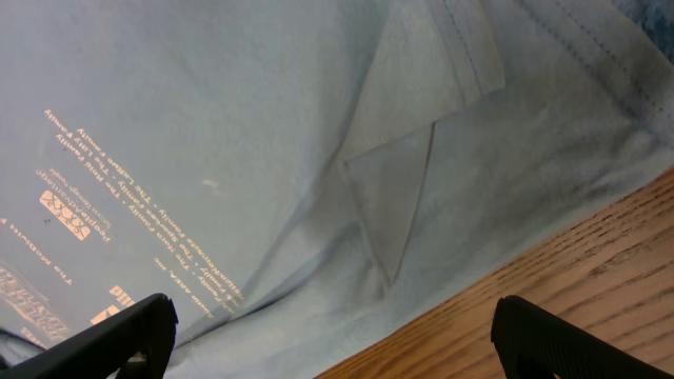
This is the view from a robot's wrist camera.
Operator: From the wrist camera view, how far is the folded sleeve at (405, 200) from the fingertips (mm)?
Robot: around 77 millimeters
